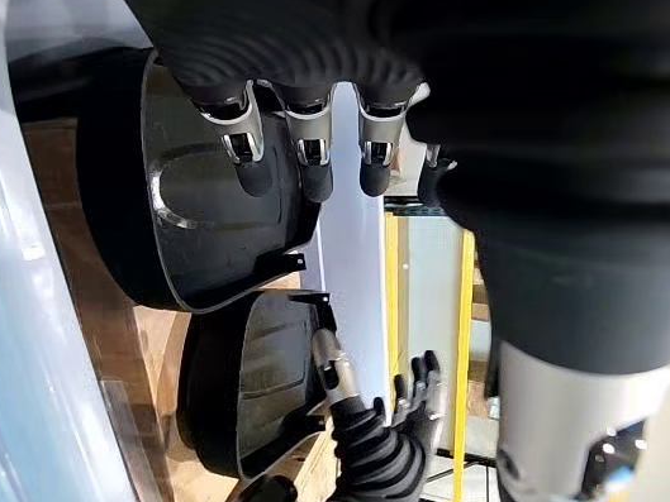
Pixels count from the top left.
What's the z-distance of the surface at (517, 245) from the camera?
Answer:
0.056 m
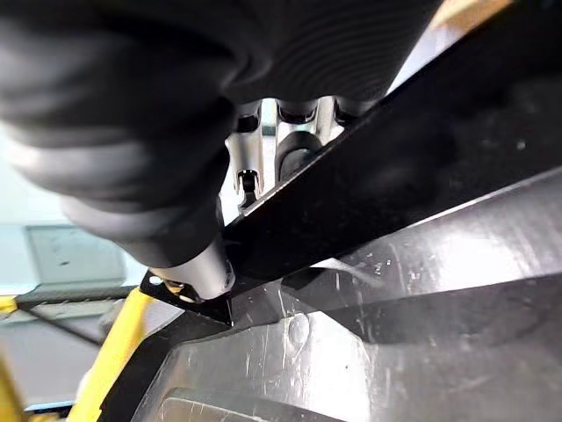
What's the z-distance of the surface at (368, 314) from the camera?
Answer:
0.119 m
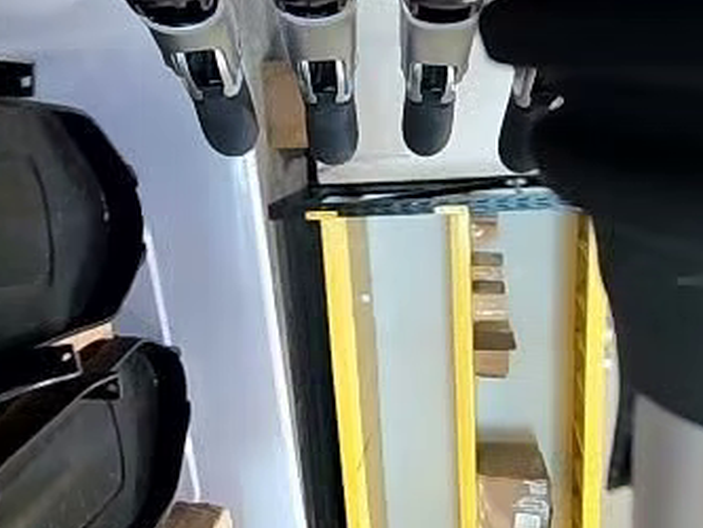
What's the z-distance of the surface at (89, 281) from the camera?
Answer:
0.476 m
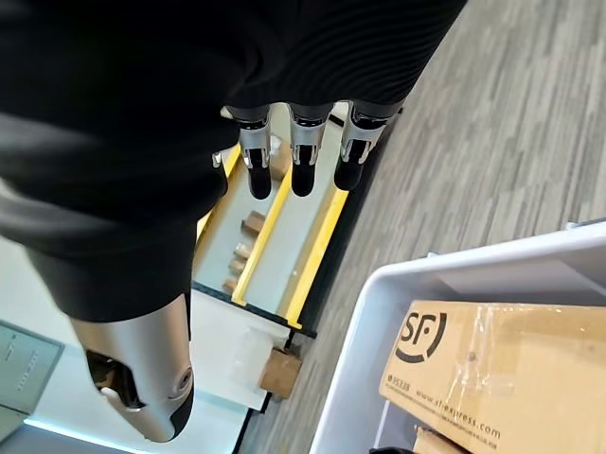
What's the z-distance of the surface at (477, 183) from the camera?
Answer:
0.891 m
